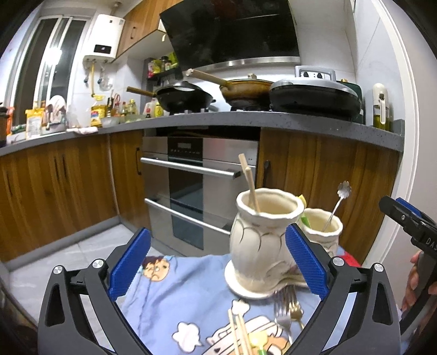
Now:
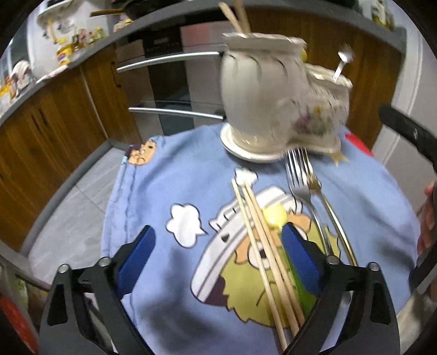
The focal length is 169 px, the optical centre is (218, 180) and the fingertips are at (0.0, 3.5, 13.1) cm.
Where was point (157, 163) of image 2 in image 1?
[169, 286]
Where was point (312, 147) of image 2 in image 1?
[300, 283]
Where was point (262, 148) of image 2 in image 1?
[256, 288]
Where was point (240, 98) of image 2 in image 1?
[243, 257]
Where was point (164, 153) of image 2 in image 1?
[176, 279]
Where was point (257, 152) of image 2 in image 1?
[252, 291]
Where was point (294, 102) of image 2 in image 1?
[284, 262]
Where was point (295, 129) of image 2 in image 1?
[286, 274]
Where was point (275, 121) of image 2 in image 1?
[267, 275]
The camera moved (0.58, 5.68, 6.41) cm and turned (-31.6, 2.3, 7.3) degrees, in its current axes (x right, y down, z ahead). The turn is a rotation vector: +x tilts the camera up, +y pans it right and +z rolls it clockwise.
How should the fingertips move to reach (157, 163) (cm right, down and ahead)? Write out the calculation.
Same point in image 1: (169, 286)
Lens distortion: too large to triangulate
Estimated depth ≈ 20.4 cm
Right of the camera ≈ -7.9 cm
Down from the camera ≈ -2.1 cm
From the fingertips = (right, down, depth) - fingertips = (-7.9, -2.1, 20.4) - (0.0, 3.5, 13.1) = (-7.9, -5.6, 7.3) cm
Between the fingers? no
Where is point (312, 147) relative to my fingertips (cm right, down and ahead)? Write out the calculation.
Same point in image 1: (300, 283)
Lens distortion: too large to triangulate
Estimated depth ≈ 19.6 cm
Right of the camera ≈ 12.5 cm
Down from the camera ≈ -4.4 cm
From the fingertips = (right, down, depth) - fingertips = (12.5, -4.4, 19.6) - (0.0, 3.5, 13.1) = (12.5, -7.9, 6.5) cm
Between the fingers? no
